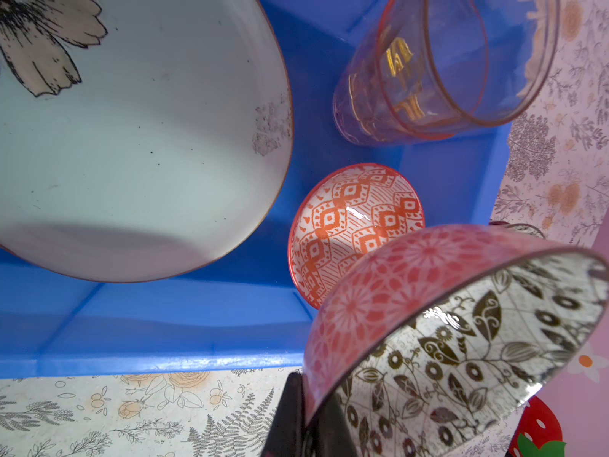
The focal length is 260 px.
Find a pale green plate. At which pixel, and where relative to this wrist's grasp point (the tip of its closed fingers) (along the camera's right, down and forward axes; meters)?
(112, 158), offset (-0.122, -0.096, 0.074)

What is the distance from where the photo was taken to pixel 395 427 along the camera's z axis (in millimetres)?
122

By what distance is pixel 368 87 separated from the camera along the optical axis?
160 millimetres

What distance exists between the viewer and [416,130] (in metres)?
0.153

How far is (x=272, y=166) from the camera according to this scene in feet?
0.620

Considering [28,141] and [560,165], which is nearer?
[28,141]

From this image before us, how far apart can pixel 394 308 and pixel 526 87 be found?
0.491ft

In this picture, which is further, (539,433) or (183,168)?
(539,433)

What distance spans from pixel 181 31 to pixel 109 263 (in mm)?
144

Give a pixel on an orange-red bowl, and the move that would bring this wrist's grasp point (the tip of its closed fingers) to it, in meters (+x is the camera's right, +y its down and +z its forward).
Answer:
(354, 225), offset (0.040, -0.057, 0.120)

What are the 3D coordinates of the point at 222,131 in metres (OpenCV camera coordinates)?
(-0.057, -0.063, 0.183)

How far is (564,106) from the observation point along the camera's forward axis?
1.136 ft

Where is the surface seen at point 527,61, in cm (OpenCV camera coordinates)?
(12.3, -8.6, 14.2)

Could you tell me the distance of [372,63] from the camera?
0.150 meters

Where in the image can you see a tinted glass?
[440, 71]

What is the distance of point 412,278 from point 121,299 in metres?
0.182

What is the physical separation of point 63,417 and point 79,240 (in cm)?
16.4

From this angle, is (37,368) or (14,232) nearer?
(37,368)

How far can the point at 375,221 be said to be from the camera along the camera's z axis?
21.2cm

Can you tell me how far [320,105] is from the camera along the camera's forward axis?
0.230 meters
